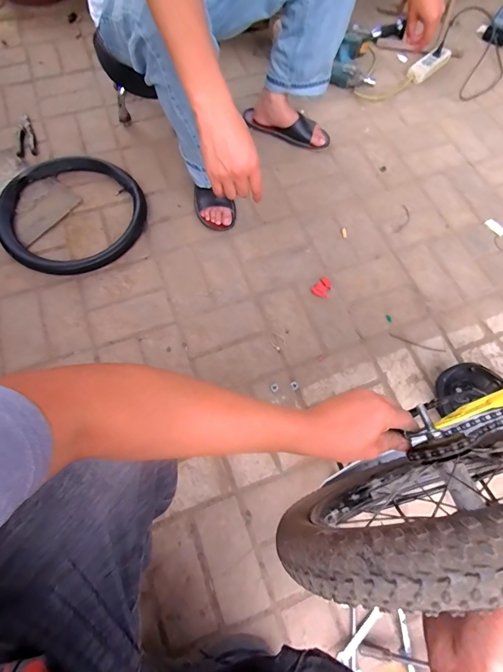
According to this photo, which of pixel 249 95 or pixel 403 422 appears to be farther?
pixel 249 95

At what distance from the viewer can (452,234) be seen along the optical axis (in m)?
0.92

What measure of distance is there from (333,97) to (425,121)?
30.8cm

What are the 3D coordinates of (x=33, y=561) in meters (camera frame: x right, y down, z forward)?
(-0.192, 0.198, 0.294)

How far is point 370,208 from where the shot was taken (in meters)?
0.94

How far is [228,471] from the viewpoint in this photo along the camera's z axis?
0.69 m

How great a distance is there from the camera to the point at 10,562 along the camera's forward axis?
0.29 meters

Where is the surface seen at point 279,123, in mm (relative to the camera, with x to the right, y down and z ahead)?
(83, -638, 988)

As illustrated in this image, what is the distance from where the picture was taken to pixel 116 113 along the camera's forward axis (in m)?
1.01

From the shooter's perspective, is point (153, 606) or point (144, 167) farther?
point (144, 167)

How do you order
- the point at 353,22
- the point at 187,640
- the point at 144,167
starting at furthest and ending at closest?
the point at 353,22, the point at 144,167, the point at 187,640

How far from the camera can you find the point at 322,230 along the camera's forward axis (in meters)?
0.91

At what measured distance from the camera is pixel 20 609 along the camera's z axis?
0.972 feet

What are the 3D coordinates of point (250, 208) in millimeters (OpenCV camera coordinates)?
(-4, -347, 897)

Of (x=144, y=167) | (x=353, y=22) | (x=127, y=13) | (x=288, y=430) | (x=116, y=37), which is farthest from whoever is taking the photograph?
(x=353, y=22)

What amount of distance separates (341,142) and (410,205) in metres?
0.30

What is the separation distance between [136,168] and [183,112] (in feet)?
1.42

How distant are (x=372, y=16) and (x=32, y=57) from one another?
48.30 inches

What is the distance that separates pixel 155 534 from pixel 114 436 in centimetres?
48.6

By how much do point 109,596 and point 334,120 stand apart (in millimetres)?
1258

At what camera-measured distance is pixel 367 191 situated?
96.0 cm

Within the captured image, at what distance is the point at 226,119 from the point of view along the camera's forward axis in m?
0.46

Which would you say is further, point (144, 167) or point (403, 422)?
point (144, 167)
